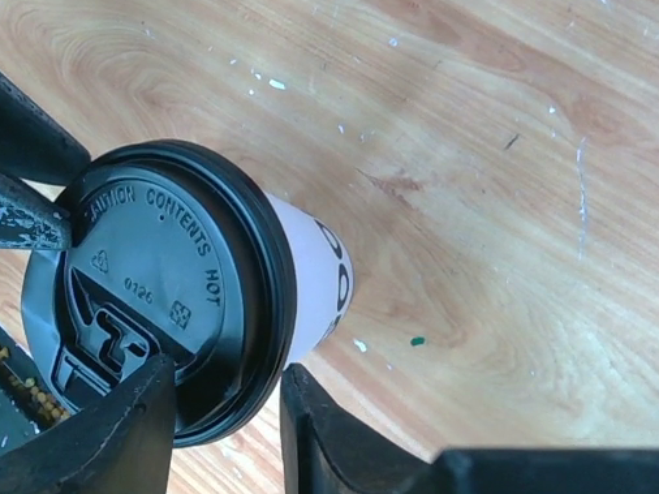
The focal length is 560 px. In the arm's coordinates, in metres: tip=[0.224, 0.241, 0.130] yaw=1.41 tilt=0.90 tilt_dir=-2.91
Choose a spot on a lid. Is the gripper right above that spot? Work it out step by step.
Lid: pixel (171, 283)
Going straight down, the gripper lands at: (226, 368)
Offset right in the picture ≈ -0.014 m
Offset up in the picture ≈ 0.022 m
Picture right, in the arm's axes = (cos(yaw), sin(yaw)) = (cos(1.41), sin(1.41)) = (0.160, 0.987)
Picture up, in the arm's axes = (-sin(yaw), cos(yaw)) = (-0.987, 0.160)
Move = offset right × picture right + offset up × picture up = -0.014 × (0.160, 0.987) + 0.022 × (-0.987, 0.160) = (-0.024, -0.010) m
New position = tip + move = (0.224, 0.241) + (-0.024, -0.010) = (0.200, 0.231) m
Distance to move = √((-0.024)² + (-0.010)²) = 0.026 m
Lined up (within 0.02 m)? 0.026 ≥ 0.02, so no
